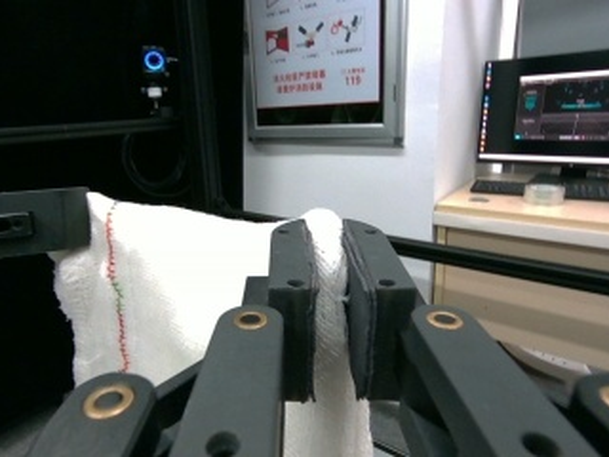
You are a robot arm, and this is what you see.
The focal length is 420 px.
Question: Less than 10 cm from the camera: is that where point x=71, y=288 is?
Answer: no

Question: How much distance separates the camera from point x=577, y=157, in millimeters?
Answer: 1391 mm

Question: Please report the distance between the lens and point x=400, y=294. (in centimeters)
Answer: 7.7 cm

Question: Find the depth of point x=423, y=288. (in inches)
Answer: 54.2 in

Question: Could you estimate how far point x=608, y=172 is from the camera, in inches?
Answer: 57.6 in

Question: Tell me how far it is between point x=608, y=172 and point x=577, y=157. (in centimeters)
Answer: 17.2 cm

